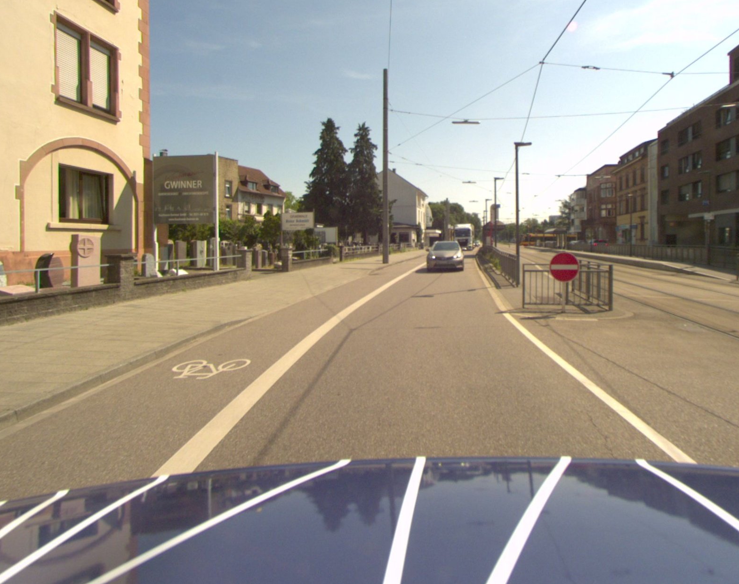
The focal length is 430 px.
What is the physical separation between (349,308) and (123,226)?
8.30 metres

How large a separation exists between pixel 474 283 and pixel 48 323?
38.5 ft

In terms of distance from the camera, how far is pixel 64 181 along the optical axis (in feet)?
42.1

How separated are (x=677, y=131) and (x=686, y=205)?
8.51 meters

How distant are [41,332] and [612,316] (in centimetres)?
1009

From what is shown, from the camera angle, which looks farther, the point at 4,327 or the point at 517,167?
the point at 517,167

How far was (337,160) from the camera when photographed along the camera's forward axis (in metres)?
52.1

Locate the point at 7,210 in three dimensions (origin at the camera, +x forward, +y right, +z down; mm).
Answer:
(10884, -8223, -1971)

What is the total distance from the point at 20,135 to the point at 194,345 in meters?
7.91

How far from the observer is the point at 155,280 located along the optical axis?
12960 mm

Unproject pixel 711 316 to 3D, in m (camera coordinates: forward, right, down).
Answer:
(8.41, 7.33, 0.54)

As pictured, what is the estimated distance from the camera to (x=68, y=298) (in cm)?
902

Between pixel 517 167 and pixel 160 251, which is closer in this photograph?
pixel 517 167

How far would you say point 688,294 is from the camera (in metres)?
11.6

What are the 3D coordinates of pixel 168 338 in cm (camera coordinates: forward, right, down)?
(780, -328, 73)

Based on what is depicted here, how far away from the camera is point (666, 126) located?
142 feet

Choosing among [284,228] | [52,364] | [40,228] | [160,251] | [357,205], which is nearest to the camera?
[52,364]

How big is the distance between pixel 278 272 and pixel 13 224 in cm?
876

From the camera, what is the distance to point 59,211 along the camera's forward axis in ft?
40.6

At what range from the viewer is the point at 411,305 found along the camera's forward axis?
425 inches

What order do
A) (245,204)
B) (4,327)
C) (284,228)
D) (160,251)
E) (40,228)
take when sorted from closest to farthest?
1. (4,327)
2. (40,228)
3. (160,251)
4. (284,228)
5. (245,204)

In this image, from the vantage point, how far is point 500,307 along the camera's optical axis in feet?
31.9

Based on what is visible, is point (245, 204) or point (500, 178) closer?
point (500, 178)
